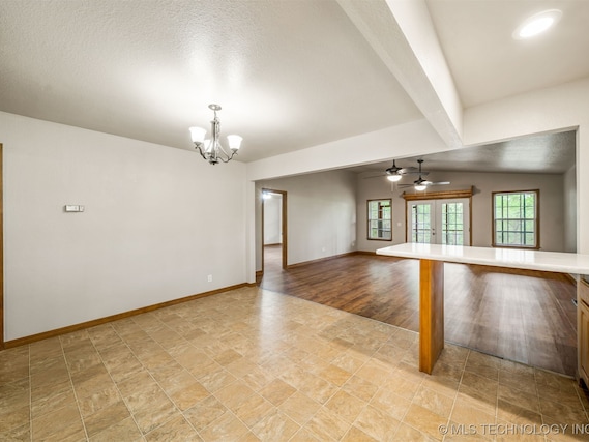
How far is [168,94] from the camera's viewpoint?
2271mm

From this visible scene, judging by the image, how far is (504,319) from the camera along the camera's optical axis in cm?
325

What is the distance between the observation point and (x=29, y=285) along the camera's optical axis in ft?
9.15

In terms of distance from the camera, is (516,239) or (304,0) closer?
(304,0)

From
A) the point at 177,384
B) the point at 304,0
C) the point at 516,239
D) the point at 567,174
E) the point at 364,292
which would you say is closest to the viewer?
the point at 304,0

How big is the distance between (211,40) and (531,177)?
27.4ft

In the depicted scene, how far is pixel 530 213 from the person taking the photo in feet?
21.4

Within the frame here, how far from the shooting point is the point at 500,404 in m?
1.79

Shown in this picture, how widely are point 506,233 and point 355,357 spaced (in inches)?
278

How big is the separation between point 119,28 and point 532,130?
3.33 m

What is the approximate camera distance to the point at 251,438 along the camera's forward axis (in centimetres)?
155

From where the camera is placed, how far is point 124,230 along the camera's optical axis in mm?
3465

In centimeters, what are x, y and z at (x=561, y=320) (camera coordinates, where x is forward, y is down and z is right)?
(317, 129, 348)

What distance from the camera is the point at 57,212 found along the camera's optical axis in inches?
117

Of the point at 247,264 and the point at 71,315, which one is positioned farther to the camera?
the point at 247,264

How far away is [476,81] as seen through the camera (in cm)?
207

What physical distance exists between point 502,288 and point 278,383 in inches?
192

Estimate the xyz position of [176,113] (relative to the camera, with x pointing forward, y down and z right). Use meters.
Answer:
(2.67, -1.17, -1.29)

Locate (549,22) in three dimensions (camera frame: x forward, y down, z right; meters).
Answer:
(1.43, -1.17, 1.50)

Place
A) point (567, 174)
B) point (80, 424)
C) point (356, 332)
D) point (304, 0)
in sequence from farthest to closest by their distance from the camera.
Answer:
point (567, 174)
point (356, 332)
point (80, 424)
point (304, 0)

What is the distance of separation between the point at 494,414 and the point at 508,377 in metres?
0.60

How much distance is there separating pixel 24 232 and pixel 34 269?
0.44 m
